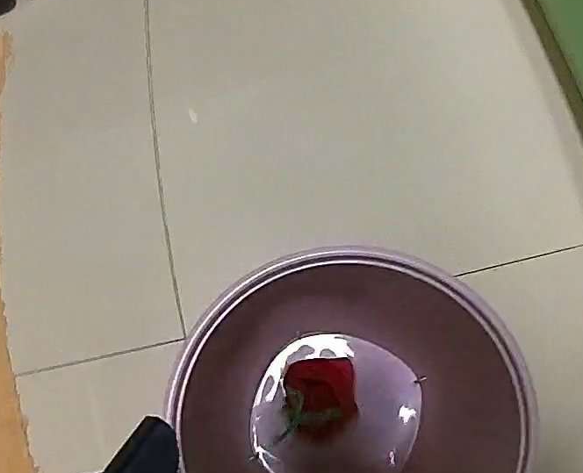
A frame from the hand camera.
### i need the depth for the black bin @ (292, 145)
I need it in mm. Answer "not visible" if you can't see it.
not visible

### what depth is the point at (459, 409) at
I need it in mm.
Somewhere near 356mm.

